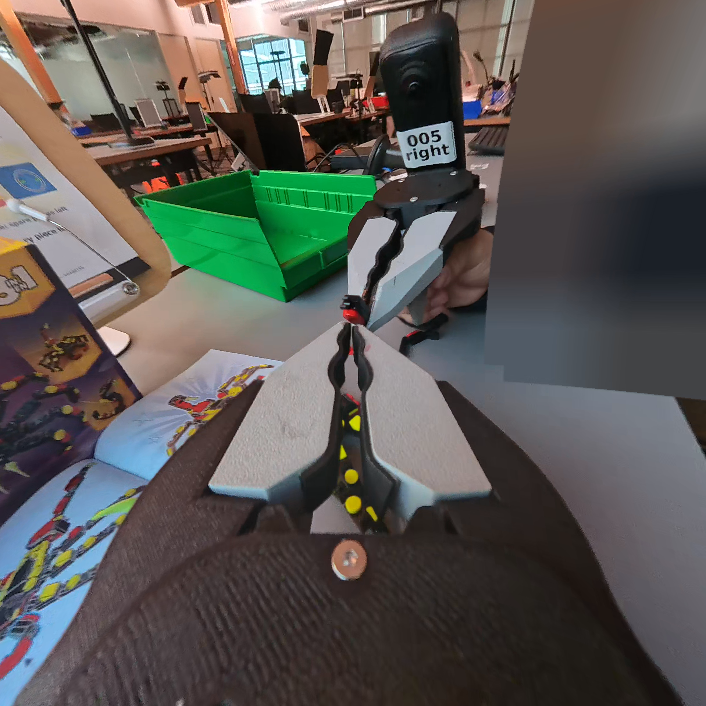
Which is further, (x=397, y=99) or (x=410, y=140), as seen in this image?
(x=410, y=140)

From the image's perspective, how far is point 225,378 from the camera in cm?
26.9

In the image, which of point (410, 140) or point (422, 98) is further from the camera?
point (410, 140)

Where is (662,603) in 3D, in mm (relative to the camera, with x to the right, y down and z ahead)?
(141, 114, 135)

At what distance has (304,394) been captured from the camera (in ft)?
0.29

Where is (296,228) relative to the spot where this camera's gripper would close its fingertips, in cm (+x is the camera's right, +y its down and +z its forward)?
(-10.4, -21.4, 39.1)

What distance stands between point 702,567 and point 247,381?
0.30 meters

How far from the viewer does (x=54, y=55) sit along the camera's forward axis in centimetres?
465.8

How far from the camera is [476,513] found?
6.0cm

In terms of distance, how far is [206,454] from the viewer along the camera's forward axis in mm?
72

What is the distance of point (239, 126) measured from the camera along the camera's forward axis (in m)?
0.74

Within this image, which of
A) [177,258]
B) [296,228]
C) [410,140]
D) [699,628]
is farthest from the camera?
[296,228]

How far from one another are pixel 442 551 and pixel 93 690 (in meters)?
0.05

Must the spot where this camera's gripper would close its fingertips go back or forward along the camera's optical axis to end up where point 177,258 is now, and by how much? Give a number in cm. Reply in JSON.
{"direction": "forward", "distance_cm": 32.5}

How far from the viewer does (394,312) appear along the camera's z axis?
162 mm

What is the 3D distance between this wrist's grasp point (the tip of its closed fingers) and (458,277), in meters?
0.13

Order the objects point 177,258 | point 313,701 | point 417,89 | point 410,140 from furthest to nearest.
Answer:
point 177,258 > point 410,140 > point 417,89 > point 313,701

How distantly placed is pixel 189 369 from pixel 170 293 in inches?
7.49

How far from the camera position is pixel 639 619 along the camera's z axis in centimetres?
13.1

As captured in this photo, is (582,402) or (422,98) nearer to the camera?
(422,98)

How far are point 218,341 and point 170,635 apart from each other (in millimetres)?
303

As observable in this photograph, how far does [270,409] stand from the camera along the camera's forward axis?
8.4cm

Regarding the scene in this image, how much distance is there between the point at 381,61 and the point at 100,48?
307.95 inches

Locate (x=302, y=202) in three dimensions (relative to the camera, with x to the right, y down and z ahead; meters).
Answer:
(-0.087, -0.258, 0.508)

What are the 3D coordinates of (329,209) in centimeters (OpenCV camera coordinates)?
(-3.8, -23.4, 48.2)

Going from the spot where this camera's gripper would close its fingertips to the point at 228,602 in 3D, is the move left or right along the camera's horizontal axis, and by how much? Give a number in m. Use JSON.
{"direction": "left", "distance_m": 0.019}

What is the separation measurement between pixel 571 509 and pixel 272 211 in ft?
1.96
